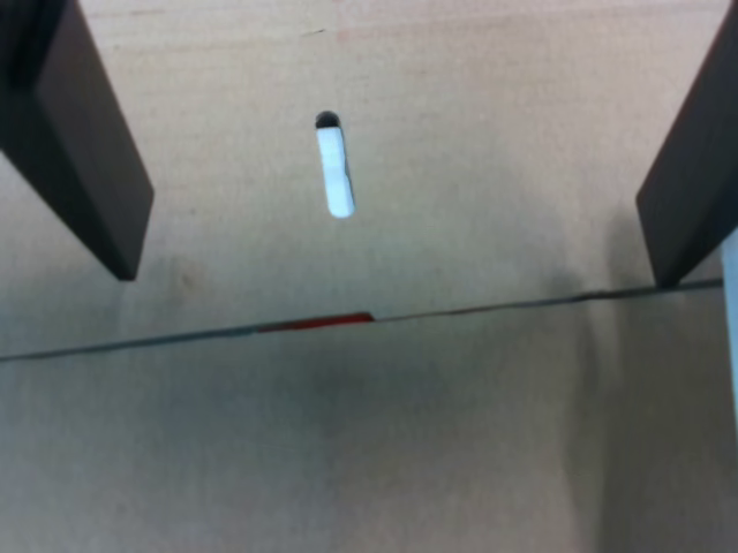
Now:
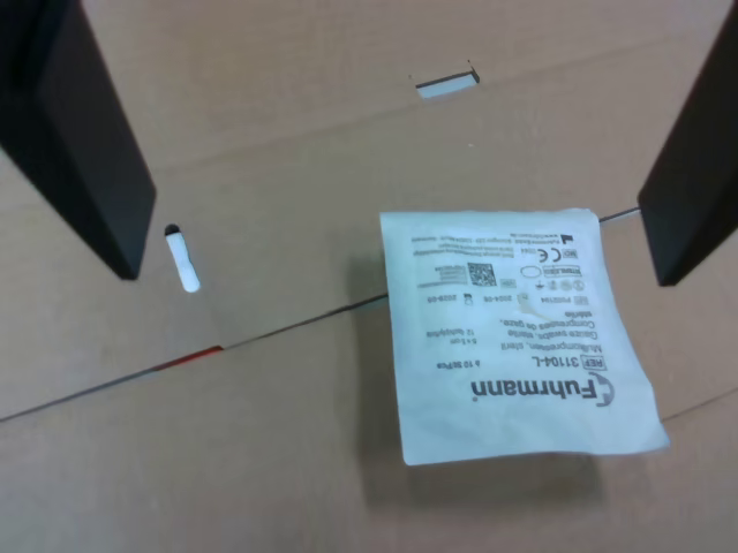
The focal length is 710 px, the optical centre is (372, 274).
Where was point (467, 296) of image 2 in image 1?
out of view
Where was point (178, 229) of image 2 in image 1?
[336, 122]
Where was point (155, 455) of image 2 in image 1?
[224, 481]
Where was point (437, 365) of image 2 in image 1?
out of view
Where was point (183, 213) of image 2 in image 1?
[351, 98]
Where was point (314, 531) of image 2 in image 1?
out of view
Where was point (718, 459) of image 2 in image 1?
out of view
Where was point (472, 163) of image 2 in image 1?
out of view
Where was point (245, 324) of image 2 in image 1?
[418, 286]
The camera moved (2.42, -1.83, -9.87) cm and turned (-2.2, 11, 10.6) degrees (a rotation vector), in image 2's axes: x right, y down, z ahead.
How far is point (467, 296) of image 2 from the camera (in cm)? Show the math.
In image 1: out of view, so can't triangulate
Estimated depth ≈ 21.0 cm
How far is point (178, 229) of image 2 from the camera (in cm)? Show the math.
In image 1: (336, 122)
Lens distortion: small
Corrected for the turn = (336, 122) rotated by (2.2, -11, -10.6) degrees = (164, 110)
Disparity in y = 110 - 229 = -119 px
Pixels from centre = 110 - 274 = -164 px
Depth = (focal length * move down - pixels from centre * move ahead) / disparity = (710 * (-1.83) - (-164) * (-9.87)) / (-119) = (-1299.3 - 1618.68) / (-119) = -2917.98 / (-119) = 24.5 cm
